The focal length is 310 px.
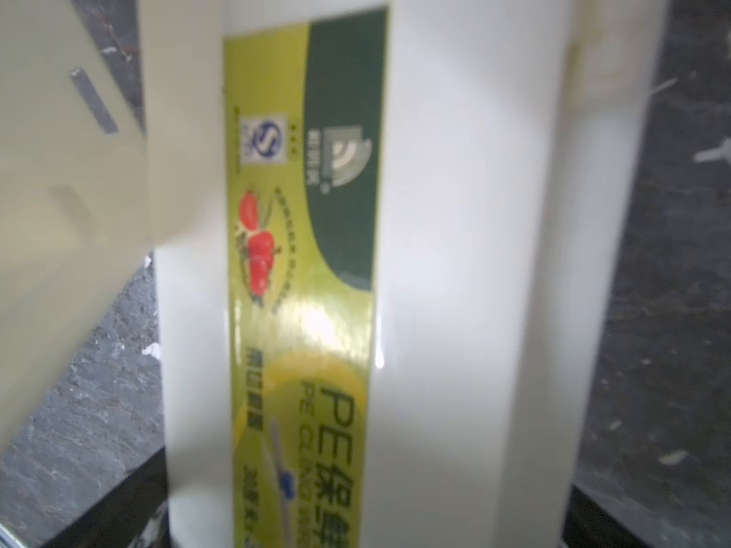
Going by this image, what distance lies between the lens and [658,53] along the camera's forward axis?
0.08 meters

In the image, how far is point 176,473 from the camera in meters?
0.07

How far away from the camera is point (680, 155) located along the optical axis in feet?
0.26

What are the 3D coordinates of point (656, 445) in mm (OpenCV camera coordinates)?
(87, 48, 95)

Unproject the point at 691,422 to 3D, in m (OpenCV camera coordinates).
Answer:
(0.093, 0.040, 0.091)

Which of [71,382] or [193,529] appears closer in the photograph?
[193,529]

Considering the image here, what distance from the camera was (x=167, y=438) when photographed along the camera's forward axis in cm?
6.9

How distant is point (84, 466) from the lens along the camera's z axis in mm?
158

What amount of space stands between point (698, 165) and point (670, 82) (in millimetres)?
20

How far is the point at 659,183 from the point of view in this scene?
0.268 ft

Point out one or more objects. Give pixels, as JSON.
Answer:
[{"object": "label", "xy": [303, 285]}]

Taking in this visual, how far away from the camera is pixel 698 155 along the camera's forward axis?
0.08m

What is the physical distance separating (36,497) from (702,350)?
12.61 inches

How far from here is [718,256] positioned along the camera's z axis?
82 mm

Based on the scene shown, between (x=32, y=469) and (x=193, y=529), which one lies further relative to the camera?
(x=32, y=469)

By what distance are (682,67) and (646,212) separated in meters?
0.03
